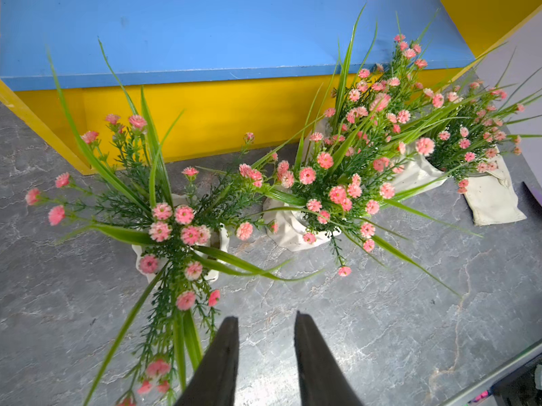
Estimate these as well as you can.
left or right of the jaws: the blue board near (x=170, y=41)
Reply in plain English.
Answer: Relative to the gripper, the blue board near (x=170, y=41) is on the left.
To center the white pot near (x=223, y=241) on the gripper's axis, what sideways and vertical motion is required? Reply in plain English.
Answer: To line the gripper up with the white pot near (x=223, y=241) in its own frame, it should move 3.8 centimeters to the left and 4.2 centimeters down.
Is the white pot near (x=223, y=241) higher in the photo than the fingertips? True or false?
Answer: True.
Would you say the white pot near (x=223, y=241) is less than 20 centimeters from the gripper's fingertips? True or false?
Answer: true
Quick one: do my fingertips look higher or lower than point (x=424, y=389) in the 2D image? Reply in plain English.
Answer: The fingertips are higher in the 2D image.
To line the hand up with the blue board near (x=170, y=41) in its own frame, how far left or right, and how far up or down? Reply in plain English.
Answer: To center the blue board near (x=170, y=41) on the tool axis, the gripper moves 7.7 centimeters to the left and 11.3 centimeters up.
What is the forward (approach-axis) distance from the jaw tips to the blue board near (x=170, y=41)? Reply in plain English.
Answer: The fingertips would draw level with the blue board near (x=170, y=41) after a forward move of 16.5 centimeters.
